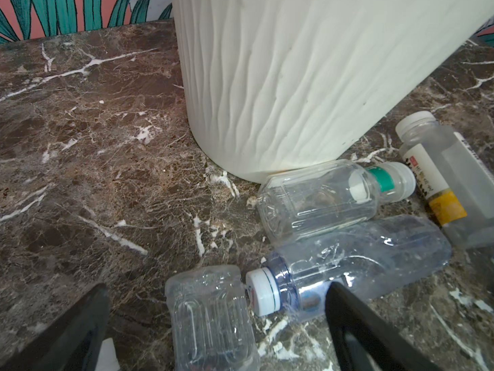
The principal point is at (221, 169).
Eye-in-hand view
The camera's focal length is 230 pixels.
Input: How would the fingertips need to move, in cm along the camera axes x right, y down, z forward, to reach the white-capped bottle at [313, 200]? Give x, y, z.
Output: (8.9, -2.0, 11.0)
